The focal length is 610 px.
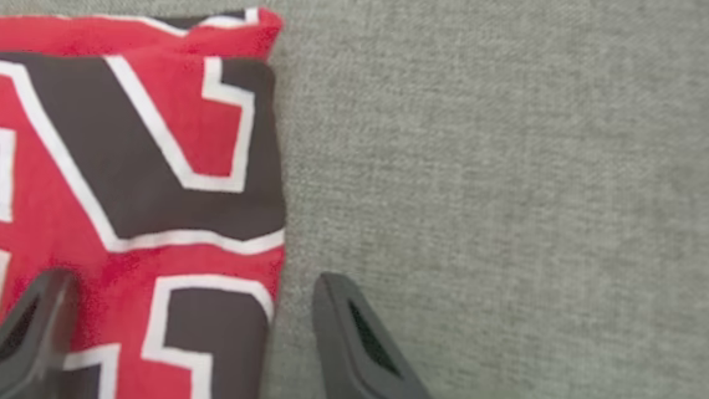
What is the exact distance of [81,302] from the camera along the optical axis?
0.092 m

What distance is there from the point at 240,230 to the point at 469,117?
0.044 meters

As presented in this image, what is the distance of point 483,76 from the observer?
0.389 ft

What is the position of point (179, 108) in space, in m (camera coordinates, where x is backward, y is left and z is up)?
(-0.101, 0.029, 0.015)

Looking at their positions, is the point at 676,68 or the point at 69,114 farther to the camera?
the point at 676,68

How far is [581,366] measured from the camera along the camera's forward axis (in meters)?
0.098

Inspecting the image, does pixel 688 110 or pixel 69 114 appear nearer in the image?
pixel 69 114

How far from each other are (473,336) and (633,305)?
2.3cm

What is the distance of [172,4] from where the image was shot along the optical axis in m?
0.129

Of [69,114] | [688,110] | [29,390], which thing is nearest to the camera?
[29,390]

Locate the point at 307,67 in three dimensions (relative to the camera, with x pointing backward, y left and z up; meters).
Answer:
(-0.120, 0.009, 0.025)

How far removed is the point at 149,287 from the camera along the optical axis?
0.305 ft

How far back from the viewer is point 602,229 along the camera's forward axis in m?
0.106

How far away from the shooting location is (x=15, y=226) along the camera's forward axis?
0.090 meters

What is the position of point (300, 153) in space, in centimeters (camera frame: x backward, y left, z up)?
(-11.2, 1.0, 0.8)

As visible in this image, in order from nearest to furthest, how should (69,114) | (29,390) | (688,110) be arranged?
(29,390) < (69,114) < (688,110)

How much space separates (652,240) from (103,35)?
0.321 feet

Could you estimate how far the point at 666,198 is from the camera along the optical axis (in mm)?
109

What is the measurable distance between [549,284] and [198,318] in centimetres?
5.4

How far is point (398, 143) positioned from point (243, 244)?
0.107 feet

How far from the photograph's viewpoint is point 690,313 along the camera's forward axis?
0.332 feet

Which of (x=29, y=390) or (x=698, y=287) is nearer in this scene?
(x=29, y=390)
